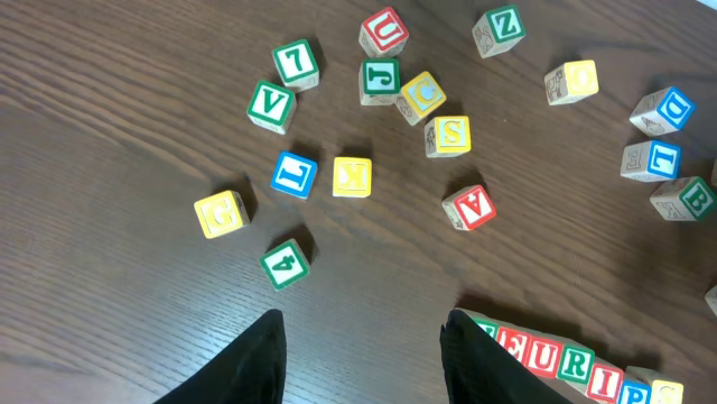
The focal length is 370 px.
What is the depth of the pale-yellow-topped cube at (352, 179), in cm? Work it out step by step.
Physical size ≈ 3.1 cm
Endpoints: (352, 157), (352, 196)
Apparent size = 196 - 157 = 39 px
Depth = focal length · physical size / apparent size = 370 · 3.1 / 39 = 29.4 cm
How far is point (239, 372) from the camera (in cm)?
6.3
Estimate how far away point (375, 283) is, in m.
0.323
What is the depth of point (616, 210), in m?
0.350
